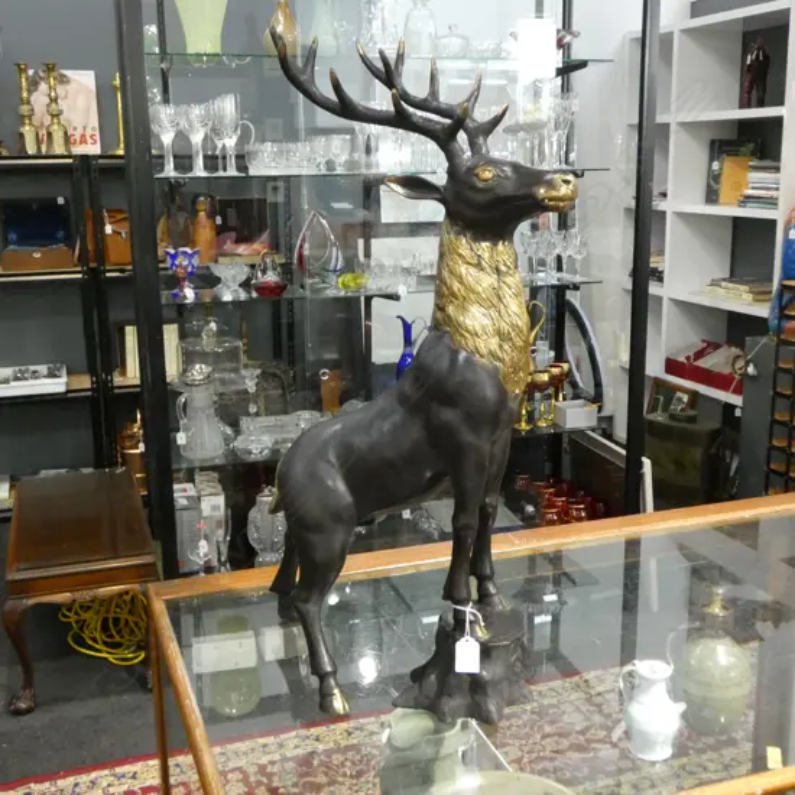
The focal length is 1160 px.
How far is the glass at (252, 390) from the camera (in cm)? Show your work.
Endpoints: (251, 366), (249, 414)
Physical size ≈ 14.7 cm
Apparent size = √((251 − 249)² + (414 − 366)²) = 48 px
Depth = focal length × physical size ÷ apparent size = 1160 × 14.7 ÷ 48 = 355.2 cm
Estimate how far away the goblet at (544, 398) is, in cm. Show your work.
Endpoints: (542, 370), (544, 427)
Physical size ≈ 18.1 cm
Apparent size = √((544 − 542)² + (427 − 370)²) = 57 px
Depth = focal length × physical size ÷ apparent size = 1160 × 18.1 ÷ 57 = 368.4 cm
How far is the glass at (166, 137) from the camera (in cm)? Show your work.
Endpoints: (163, 103), (170, 176)
Physical size ≈ 18.5 cm
Apparent size = √((170 − 163)² + (176 − 103)²) = 73 px
Depth = focal length × physical size ÷ apparent size = 1160 × 18.5 ÷ 73 = 294.0 cm
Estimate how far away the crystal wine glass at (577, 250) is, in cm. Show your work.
Endpoints: (577, 228), (577, 273)
Physical size ≈ 13.4 cm
Apparent size = 273 − 228 = 45 px
Depth = focal length × physical size ÷ apparent size = 1160 × 13.4 ÷ 45 = 345.4 cm
